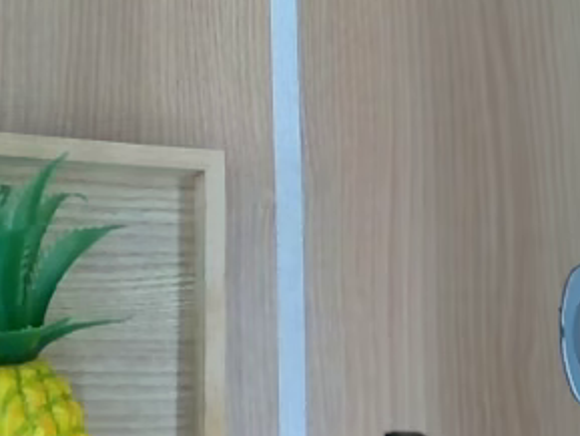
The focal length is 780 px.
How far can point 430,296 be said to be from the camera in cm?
34.6

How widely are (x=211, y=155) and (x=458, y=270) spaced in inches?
5.15

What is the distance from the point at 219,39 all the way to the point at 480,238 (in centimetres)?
14.7

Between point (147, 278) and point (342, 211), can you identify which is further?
point (342, 211)

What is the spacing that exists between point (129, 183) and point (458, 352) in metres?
0.16

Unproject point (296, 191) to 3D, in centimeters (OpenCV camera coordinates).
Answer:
(0.2, -1.1, 32.9)

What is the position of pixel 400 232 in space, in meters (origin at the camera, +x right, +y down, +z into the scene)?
(0.048, 0.006, 0.345)

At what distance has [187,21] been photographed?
0.32m

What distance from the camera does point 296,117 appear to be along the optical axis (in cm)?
33.3

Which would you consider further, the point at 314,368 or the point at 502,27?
the point at 502,27

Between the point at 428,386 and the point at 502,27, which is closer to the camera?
the point at 428,386

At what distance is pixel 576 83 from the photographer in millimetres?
393

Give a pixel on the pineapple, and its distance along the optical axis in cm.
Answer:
[11,420], 21.4 cm

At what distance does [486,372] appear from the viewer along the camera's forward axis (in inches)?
13.84

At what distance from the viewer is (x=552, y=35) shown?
39.1cm

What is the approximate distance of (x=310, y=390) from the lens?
0.32 meters

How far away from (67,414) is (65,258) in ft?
0.16

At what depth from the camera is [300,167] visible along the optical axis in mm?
331
